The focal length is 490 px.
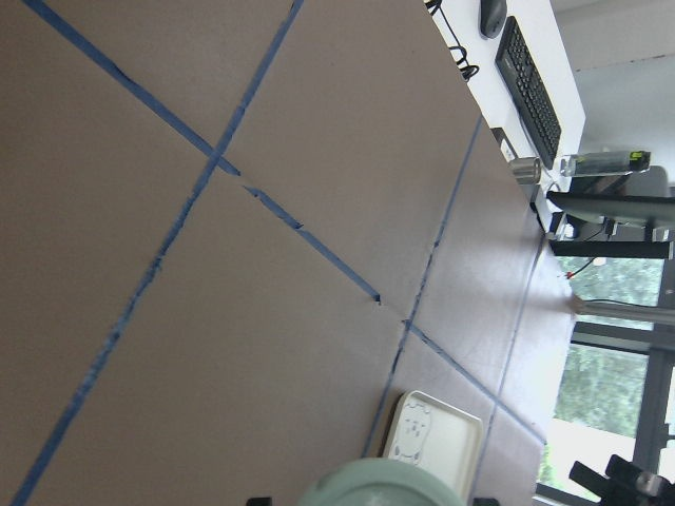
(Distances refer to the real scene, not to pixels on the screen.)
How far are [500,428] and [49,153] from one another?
0.953 metres

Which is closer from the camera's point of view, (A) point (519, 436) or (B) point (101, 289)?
(B) point (101, 289)

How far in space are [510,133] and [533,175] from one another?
0.226 m

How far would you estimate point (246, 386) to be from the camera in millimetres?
489

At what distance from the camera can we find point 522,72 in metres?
1.194

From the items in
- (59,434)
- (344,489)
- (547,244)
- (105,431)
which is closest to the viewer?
(344,489)

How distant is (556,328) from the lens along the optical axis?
4.124 ft

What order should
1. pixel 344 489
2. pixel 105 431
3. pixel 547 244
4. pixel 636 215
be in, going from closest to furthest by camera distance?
pixel 344 489 < pixel 105 431 < pixel 636 215 < pixel 547 244

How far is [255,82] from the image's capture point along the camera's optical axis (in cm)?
47.8

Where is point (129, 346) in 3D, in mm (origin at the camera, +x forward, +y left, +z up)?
(394, 168, -73)

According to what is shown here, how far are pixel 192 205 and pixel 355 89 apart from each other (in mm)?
270

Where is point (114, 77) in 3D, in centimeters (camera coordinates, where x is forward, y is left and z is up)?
(37.4, 17.1, 13.6)

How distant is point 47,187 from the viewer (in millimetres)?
343

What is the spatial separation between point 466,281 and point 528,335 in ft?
1.157

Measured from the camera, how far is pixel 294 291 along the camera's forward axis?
1.750 ft

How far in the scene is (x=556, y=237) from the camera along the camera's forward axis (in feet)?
3.982

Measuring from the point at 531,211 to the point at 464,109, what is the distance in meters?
0.365

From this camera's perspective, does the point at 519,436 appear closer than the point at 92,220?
No

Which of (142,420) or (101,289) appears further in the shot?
(142,420)

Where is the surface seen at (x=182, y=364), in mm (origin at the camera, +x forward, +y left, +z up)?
(432, 136, -95)

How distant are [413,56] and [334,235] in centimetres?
29.7

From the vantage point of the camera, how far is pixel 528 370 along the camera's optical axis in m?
1.116

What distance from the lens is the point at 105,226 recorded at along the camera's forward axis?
376mm
